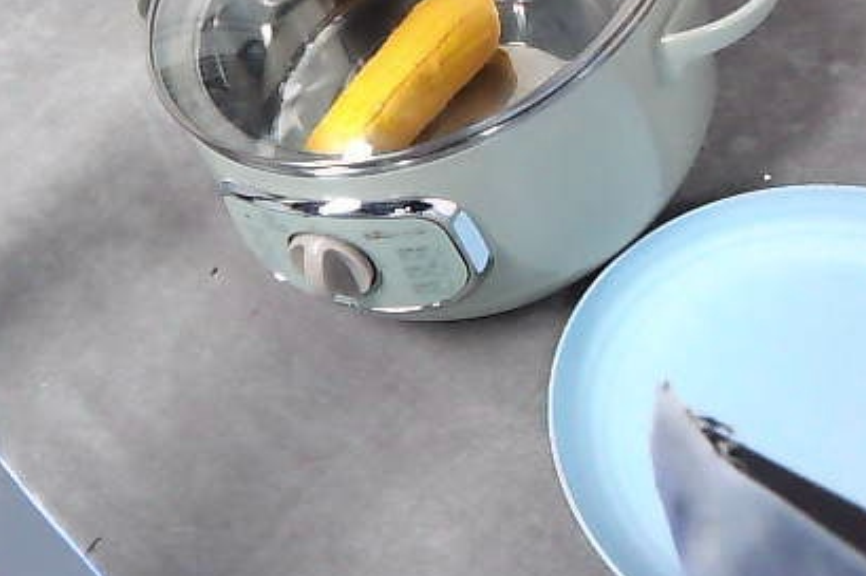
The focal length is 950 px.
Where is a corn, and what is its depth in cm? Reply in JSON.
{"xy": [444, 41], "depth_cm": 45.3}
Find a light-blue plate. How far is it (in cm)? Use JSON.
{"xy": [814, 319], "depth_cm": 39.8}
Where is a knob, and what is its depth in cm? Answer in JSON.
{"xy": [336, 266], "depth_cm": 40.0}
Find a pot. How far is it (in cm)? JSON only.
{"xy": [510, 199], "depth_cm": 37.6}
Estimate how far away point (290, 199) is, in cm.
38.9
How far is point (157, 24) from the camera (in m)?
0.465
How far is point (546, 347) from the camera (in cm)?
44.2
